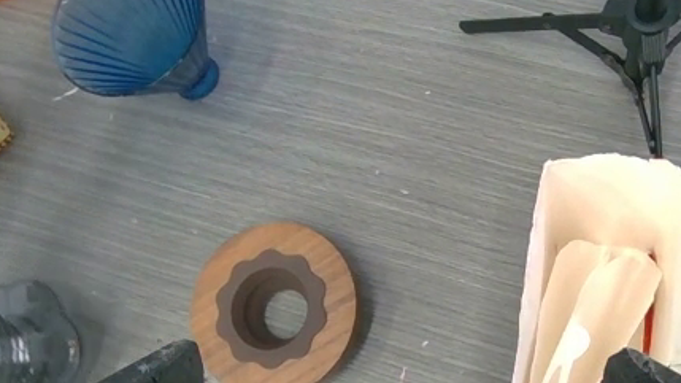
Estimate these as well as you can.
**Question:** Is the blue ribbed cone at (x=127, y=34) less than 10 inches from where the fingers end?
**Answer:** No.

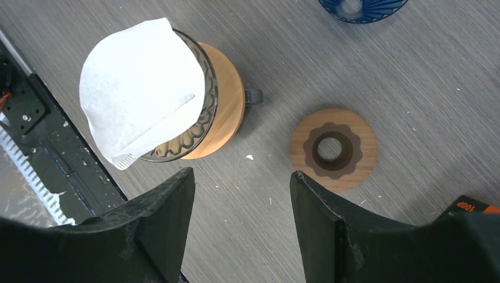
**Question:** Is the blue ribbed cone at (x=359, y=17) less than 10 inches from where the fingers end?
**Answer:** Yes.

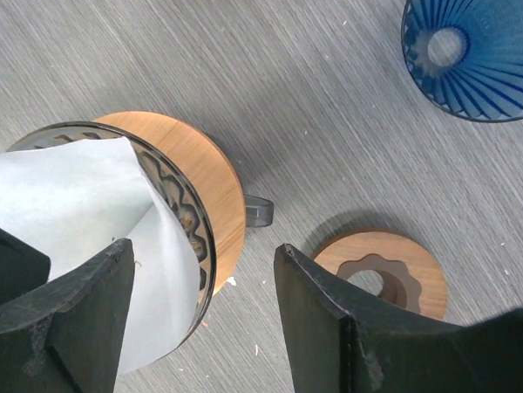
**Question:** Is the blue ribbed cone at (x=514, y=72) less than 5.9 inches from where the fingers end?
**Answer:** No.

